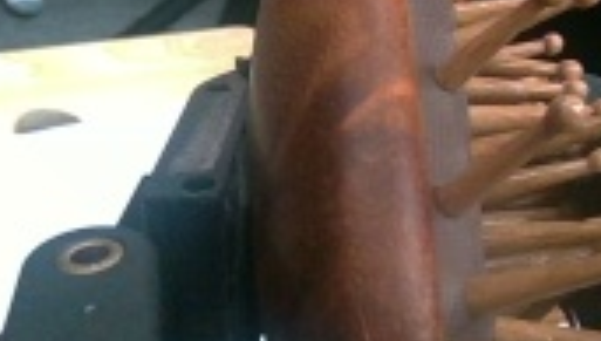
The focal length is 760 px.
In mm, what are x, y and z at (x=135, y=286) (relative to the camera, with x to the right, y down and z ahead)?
(-14, 10, 69)

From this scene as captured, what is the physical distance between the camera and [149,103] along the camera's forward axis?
1.795ft

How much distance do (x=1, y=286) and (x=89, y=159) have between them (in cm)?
10.6

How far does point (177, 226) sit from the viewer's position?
0.079 m

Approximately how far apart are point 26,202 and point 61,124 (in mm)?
93

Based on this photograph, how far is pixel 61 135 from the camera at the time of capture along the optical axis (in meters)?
0.463

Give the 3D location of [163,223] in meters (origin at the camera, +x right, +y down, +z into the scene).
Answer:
(-0.014, 0.005, 0.079)

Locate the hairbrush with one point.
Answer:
(349, 212)

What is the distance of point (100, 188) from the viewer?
1.456 ft

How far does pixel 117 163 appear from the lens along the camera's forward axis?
18.34 inches

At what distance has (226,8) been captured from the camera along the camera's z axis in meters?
1.642

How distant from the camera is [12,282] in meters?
0.378

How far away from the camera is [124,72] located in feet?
1.851
